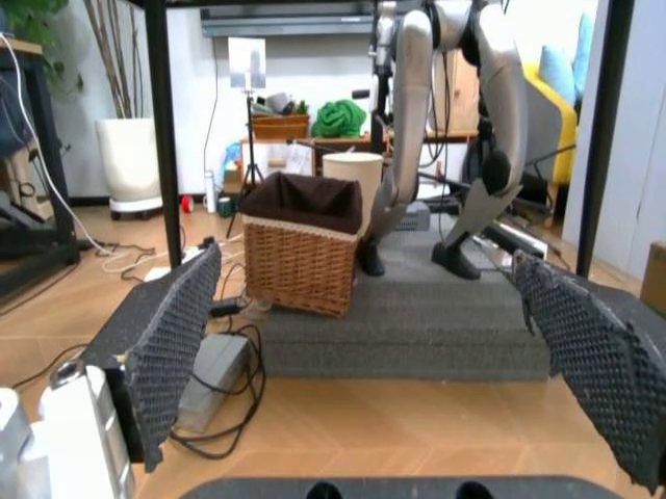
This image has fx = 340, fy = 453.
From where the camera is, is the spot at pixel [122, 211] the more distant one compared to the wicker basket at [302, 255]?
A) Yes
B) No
A

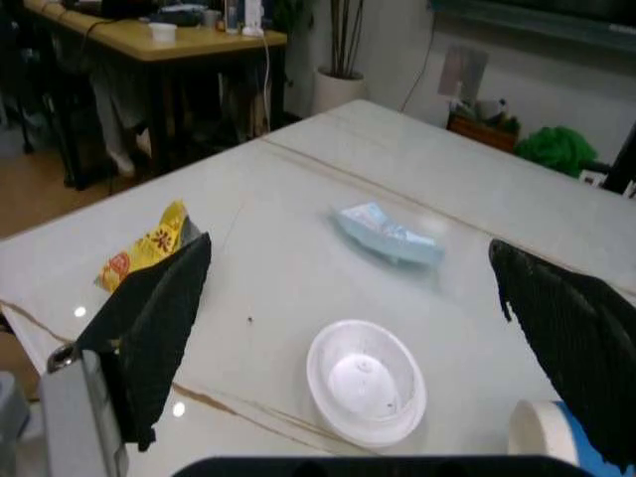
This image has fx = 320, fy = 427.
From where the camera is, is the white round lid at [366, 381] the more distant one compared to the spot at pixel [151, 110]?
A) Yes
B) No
B

